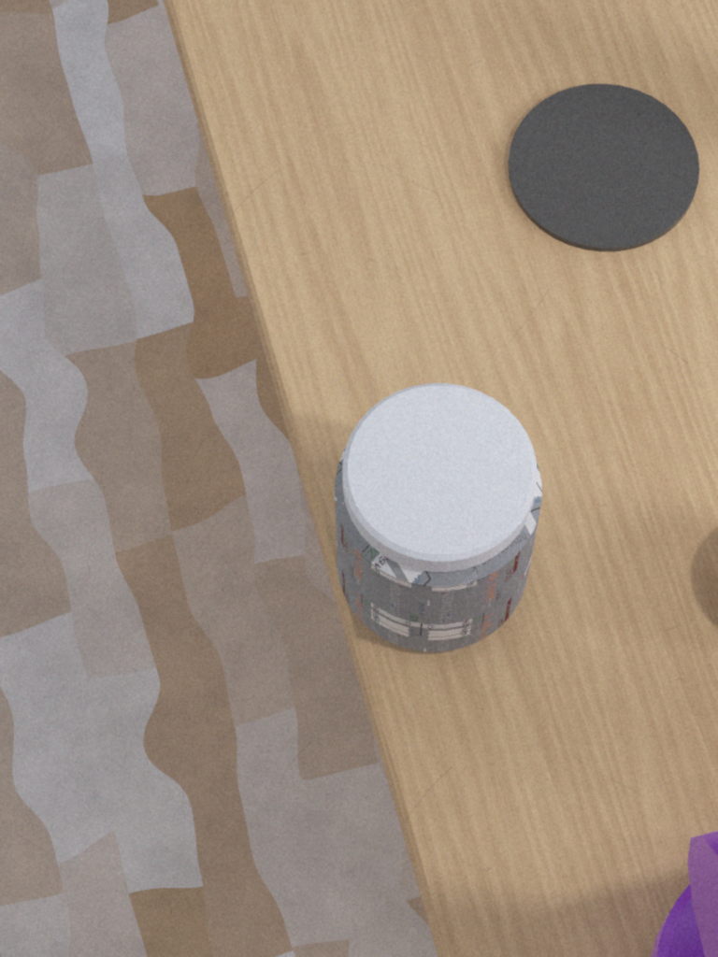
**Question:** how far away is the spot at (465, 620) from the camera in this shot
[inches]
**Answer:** 34.3 inches.

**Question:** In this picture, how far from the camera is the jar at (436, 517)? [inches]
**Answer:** 32.4 inches.

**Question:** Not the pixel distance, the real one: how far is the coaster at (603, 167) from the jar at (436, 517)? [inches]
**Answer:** 9.8 inches.

